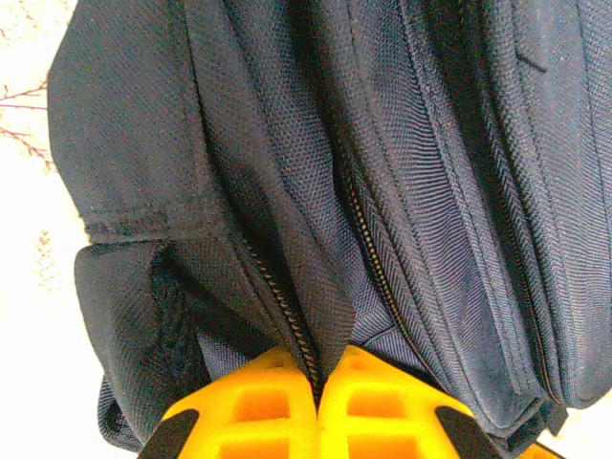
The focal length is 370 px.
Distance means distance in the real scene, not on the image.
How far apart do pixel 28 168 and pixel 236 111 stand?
0.10 m

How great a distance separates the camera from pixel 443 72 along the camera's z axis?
85 mm

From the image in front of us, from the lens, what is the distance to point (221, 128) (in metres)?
0.08

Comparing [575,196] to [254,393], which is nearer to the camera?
[254,393]

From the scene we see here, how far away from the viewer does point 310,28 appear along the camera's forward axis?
0.07 m

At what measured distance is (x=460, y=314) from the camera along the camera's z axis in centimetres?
10.2

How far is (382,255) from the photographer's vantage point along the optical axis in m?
0.09

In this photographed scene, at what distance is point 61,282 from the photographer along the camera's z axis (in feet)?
0.46

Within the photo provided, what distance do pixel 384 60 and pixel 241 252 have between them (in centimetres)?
5.2

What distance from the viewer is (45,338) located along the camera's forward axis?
0.453ft

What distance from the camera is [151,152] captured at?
3.30 inches

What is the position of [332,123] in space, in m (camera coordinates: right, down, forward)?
(0.005, -0.023, 0.081)

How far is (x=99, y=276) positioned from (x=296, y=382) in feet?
0.20

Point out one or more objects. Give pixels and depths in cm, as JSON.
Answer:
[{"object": "metal zip", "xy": [379, 277], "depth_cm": 9.2}]

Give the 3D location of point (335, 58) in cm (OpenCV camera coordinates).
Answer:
(0.5, -3.4, 7.4)

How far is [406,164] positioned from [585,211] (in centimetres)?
5.5

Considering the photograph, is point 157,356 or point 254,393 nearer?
point 254,393
